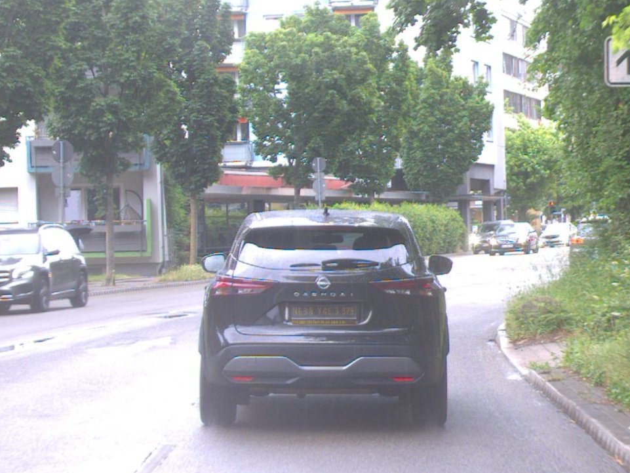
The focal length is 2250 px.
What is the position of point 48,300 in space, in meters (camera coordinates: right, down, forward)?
(-5.05, 1.19, 42.81)

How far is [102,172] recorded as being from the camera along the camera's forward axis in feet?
202

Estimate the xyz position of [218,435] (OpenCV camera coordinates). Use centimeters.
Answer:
(-66, 136, 1550)

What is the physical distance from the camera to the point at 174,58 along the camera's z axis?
2471 inches

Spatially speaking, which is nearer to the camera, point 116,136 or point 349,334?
point 349,334

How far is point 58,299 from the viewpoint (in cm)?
4289

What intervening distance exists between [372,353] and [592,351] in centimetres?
639

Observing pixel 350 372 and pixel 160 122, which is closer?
pixel 350 372

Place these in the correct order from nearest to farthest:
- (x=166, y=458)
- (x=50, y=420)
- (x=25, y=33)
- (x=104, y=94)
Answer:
(x=166, y=458), (x=50, y=420), (x=25, y=33), (x=104, y=94)

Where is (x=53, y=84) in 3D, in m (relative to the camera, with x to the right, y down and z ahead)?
(-5.71, -3.31, 49.48)

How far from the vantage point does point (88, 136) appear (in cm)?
6108

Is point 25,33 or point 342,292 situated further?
point 25,33

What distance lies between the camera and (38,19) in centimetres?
4895

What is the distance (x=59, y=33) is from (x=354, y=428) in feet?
117

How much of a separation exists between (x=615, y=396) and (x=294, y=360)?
427 centimetres

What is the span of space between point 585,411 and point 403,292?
10.1 feet

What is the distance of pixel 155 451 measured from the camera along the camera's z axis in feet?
51.3

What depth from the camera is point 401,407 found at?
1554 centimetres

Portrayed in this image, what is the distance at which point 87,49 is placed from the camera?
60.9 m

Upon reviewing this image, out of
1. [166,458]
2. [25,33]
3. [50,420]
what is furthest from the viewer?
[25,33]

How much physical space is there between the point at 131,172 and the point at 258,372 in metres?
47.1

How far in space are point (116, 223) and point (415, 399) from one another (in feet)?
155

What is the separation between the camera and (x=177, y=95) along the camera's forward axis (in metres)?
63.0
